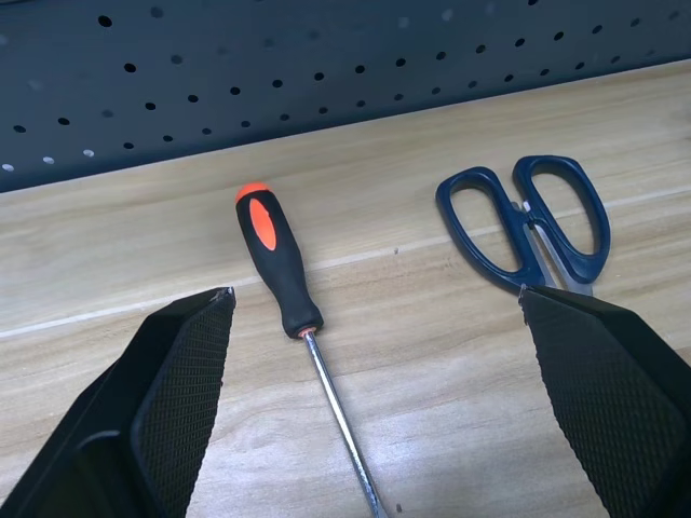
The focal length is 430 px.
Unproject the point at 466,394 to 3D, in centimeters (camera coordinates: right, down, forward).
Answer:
(5.6, 6.2, 19.7)

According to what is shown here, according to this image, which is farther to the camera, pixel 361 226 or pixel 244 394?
pixel 361 226

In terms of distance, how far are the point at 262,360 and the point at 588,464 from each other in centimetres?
16.0

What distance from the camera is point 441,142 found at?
0.271m

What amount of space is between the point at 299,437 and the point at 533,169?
7.92 inches

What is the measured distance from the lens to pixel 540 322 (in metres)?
0.094

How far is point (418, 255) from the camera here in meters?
0.238

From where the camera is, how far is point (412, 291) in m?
0.227

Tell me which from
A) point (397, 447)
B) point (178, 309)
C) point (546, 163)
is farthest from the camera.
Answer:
point (546, 163)

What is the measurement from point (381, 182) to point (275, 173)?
6.7 centimetres

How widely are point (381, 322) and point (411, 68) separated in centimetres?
16.5

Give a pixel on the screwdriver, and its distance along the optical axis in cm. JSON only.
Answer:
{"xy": [284, 271], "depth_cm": 21.8}

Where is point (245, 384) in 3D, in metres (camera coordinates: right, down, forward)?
(-0.048, 0.060, 0.205)

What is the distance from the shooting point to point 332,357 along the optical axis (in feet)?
0.684

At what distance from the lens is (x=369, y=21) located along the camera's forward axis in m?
0.236

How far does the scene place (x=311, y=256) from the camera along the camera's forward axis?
0.780ft

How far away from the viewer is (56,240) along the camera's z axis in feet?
0.835

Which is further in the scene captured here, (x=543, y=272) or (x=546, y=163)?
(x=546, y=163)
